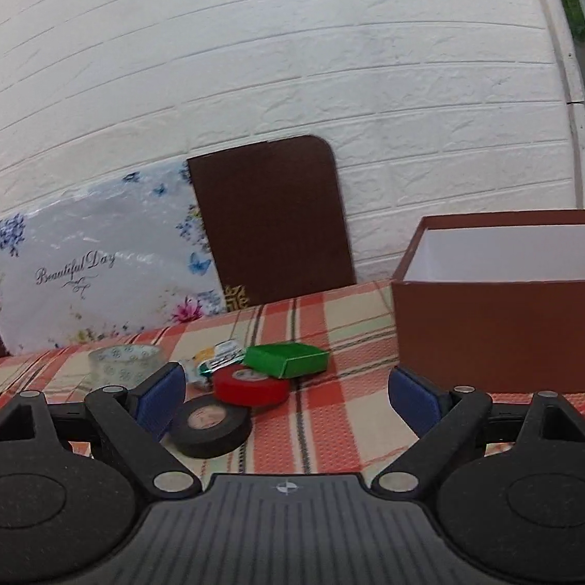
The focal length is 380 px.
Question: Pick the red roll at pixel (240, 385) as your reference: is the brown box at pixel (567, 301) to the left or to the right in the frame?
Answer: right

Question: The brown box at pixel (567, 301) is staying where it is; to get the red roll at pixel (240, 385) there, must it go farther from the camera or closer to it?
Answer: closer

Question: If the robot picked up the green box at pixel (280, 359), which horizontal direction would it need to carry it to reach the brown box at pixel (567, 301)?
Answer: right

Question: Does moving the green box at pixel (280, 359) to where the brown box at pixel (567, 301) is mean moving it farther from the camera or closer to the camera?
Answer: closer

